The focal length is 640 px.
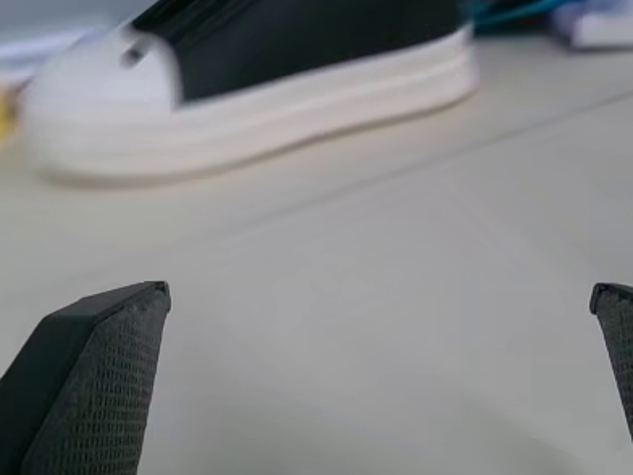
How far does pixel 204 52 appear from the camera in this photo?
1.055 feet

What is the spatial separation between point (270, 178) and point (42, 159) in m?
0.127

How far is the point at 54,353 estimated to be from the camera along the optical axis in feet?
0.230

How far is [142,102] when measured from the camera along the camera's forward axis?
0.321 m

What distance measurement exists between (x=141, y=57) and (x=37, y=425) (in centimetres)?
29.3

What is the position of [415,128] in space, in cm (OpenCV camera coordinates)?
(5.6, -6.1, 36.0)

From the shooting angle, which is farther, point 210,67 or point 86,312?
point 210,67

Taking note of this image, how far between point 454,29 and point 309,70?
0.309 feet

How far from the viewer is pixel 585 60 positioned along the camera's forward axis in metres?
0.434

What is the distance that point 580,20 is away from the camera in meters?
0.434

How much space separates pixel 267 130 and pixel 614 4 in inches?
10.43

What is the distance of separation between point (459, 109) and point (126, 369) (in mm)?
329

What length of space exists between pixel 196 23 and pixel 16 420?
0.964ft

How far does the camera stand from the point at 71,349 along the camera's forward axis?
0.231 ft

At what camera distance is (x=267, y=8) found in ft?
1.062

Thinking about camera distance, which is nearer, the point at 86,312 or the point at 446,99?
the point at 86,312

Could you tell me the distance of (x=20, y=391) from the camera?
6.5cm

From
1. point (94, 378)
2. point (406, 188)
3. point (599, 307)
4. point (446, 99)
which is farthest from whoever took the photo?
point (446, 99)

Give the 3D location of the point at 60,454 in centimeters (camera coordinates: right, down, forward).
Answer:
(-2.6, 2.2, 6.4)

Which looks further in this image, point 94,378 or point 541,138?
point 541,138

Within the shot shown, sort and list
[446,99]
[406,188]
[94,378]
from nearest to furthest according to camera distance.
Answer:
1. [94,378]
2. [406,188]
3. [446,99]

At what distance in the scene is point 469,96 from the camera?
0.396 metres

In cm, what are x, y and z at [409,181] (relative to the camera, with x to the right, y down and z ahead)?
(4.4, -2.6, 30.3)
